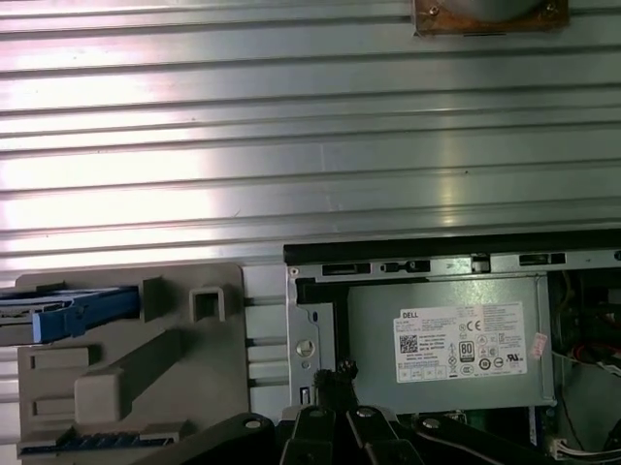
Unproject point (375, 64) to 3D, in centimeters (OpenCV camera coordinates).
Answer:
(6.5, -17.4, 38.4)

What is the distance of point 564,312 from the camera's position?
365 mm

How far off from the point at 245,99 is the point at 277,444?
0.34 metres

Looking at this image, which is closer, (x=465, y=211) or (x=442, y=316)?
(x=442, y=316)

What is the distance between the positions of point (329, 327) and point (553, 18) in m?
0.40

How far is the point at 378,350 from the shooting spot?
220 mm

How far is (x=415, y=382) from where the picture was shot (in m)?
0.22

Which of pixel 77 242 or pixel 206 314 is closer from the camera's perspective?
pixel 206 314

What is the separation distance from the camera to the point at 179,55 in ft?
1.25

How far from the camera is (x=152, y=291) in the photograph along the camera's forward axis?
34.8 centimetres

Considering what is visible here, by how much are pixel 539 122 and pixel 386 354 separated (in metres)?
0.31

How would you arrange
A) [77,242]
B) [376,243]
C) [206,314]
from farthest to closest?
[77,242] → [206,314] → [376,243]

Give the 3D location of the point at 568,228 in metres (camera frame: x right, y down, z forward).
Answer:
(0.261, -0.009, 0.385)

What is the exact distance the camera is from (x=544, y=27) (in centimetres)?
38.2

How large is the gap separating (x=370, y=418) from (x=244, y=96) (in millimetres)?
343

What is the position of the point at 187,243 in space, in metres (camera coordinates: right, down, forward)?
(-0.121, 0.007, 0.377)

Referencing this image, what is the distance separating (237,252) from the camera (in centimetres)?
37.8

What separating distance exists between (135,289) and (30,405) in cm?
15.5

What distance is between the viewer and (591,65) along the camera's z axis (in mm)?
391

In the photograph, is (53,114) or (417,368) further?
(53,114)

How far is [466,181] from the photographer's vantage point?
38.5cm

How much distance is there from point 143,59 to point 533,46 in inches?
15.60

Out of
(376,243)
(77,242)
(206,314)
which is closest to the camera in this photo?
(376,243)
